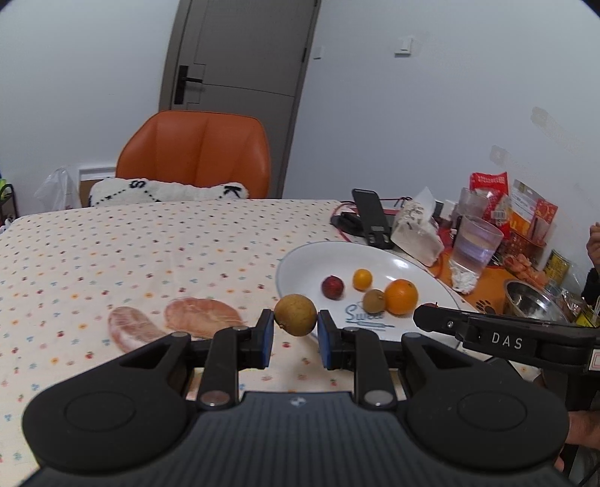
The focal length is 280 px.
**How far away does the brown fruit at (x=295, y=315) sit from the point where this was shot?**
I'd estimate 14.6 cm.

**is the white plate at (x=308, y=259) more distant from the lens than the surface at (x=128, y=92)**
No.

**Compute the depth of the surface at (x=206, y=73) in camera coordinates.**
130.8 cm or so.

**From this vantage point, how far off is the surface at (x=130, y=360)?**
Depth: 7.3 cm.

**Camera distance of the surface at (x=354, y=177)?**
129.6 cm, roughly.

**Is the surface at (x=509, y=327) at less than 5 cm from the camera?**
No.

